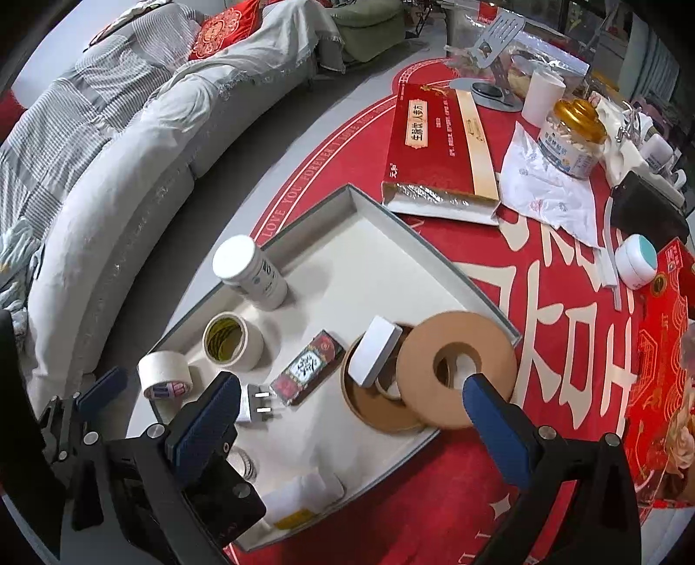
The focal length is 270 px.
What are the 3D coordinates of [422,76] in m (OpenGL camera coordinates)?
(0.196, 0.601, -0.526)

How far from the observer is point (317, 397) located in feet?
0.66

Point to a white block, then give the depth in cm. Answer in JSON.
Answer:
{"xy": [375, 350], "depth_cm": 18.2}

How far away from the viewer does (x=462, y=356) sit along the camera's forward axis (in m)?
0.19

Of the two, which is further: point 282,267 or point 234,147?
point 234,147

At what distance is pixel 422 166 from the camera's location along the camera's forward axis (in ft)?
0.83

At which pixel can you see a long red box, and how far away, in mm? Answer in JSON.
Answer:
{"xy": [439, 144], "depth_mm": 265}

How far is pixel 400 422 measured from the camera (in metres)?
0.18

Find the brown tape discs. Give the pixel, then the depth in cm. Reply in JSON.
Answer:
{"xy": [456, 370], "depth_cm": 19.0}

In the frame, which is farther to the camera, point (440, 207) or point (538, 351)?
point (440, 207)

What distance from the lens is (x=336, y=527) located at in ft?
0.53

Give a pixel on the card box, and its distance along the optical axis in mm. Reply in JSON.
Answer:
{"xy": [311, 367], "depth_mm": 201}

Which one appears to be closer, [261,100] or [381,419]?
[381,419]

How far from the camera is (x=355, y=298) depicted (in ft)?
0.76

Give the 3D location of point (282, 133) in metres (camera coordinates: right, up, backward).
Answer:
(-0.300, 0.726, -1.001)

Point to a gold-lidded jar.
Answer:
(573, 139)

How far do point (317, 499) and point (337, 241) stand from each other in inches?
8.72

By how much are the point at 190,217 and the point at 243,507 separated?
1.07m

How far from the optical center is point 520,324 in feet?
0.67

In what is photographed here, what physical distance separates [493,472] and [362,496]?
0.358ft

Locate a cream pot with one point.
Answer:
(636, 260)

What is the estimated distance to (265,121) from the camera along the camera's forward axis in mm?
1054

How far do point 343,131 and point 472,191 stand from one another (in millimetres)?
206
